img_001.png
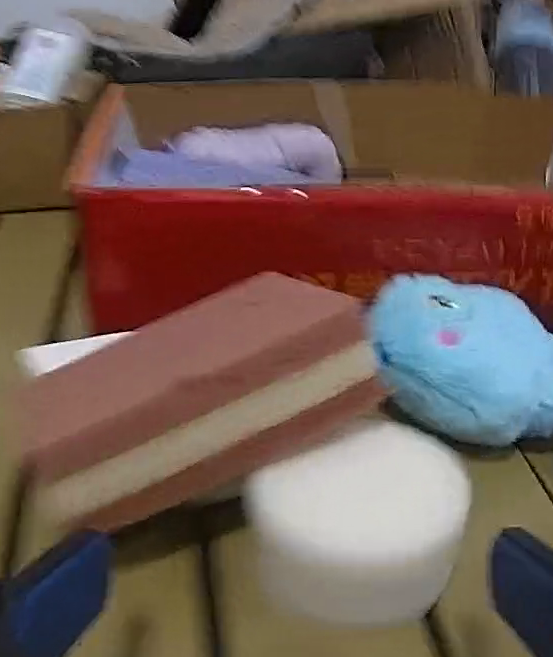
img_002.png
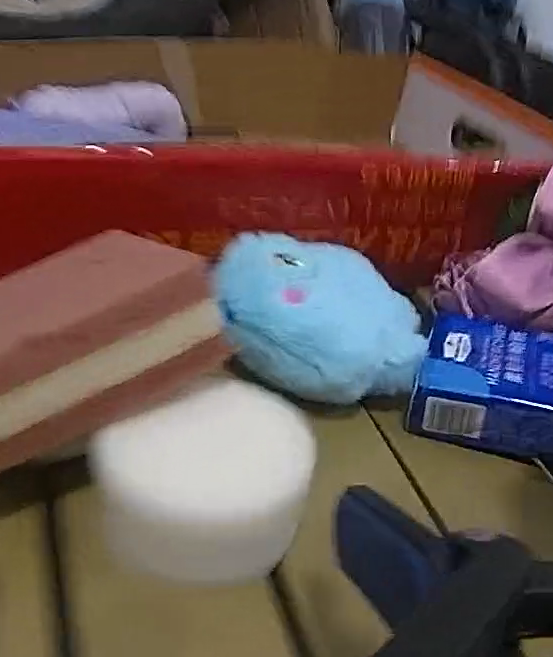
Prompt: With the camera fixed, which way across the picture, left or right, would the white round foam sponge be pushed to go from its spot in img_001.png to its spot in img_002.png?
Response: left

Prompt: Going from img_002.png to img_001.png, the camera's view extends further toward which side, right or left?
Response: left

